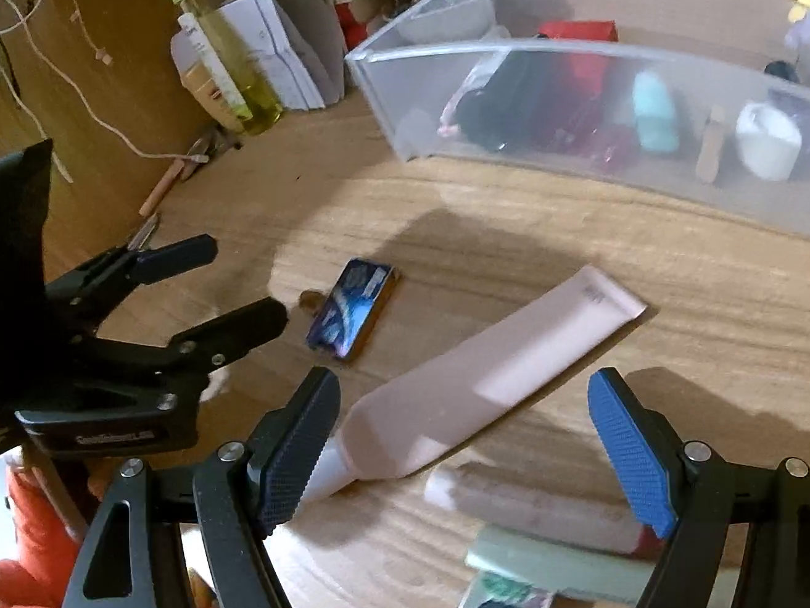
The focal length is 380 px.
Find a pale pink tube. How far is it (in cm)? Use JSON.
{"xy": [432, 407], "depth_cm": 12.8}
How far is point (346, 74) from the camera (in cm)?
31.5
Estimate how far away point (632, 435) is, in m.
0.079
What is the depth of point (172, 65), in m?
0.318
